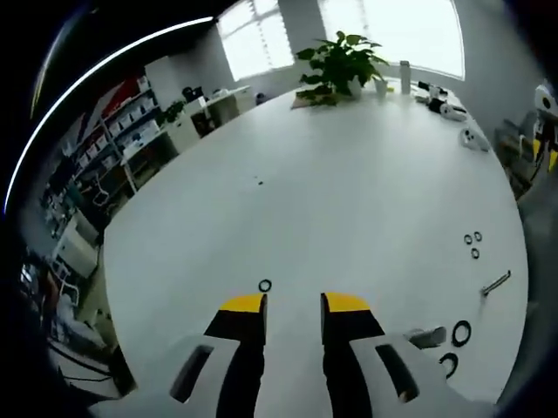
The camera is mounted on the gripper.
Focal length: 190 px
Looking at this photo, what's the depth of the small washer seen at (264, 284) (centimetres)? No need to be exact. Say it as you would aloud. Twenty-three centimetres.
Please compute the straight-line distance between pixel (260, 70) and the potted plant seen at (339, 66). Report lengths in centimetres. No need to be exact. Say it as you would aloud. Three hundred five centimetres.
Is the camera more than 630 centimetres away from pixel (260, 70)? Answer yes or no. No.
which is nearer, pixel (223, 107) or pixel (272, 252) Pixel (272, 252).
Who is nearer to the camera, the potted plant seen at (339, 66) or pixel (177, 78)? The potted plant seen at (339, 66).
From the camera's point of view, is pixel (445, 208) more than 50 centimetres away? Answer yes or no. No.
